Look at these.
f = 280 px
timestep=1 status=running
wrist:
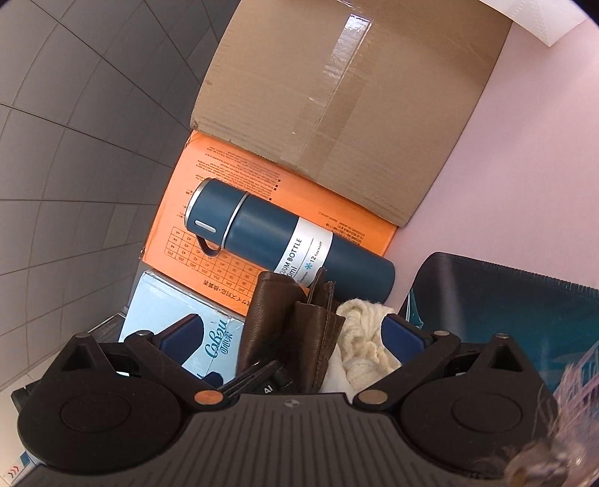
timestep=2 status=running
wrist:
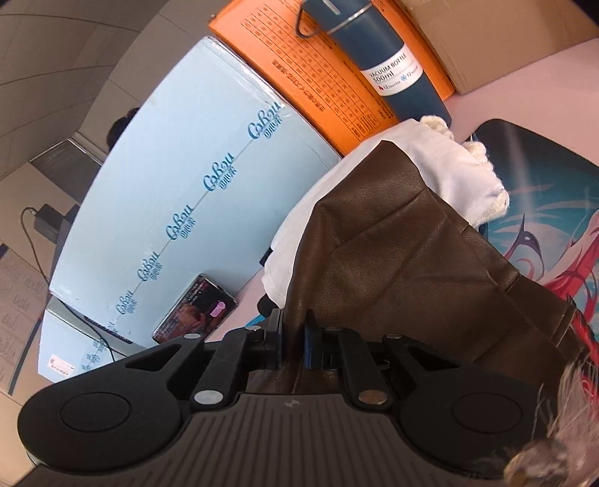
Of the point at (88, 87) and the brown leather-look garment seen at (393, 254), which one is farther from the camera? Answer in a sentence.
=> It would be the point at (88, 87).
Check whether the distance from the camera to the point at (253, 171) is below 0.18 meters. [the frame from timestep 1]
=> nope
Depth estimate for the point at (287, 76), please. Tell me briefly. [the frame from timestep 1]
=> Looks like 0.246 meters.
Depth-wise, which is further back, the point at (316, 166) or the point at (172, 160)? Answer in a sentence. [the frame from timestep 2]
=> The point at (316, 166) is further away.
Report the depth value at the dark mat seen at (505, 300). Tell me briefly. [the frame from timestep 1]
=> Roughly 0.122 meters from the viewpoint.
